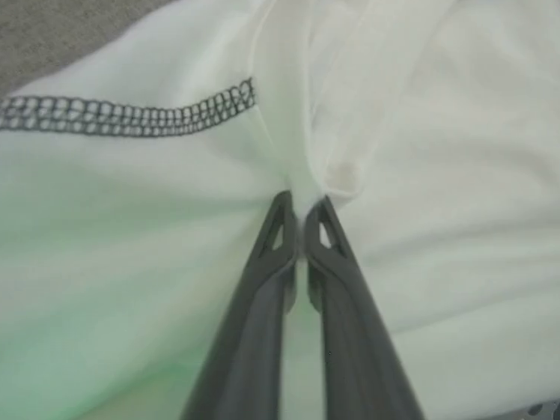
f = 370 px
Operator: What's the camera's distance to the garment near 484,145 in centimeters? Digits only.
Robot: 13.1
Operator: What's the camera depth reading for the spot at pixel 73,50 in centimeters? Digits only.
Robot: 10.1
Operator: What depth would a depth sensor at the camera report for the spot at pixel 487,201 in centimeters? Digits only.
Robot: 13.3
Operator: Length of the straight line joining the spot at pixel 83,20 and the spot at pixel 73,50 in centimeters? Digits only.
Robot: 1.0
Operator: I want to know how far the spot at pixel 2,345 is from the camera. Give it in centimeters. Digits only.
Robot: 9.5
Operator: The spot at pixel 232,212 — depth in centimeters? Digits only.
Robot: 10.9
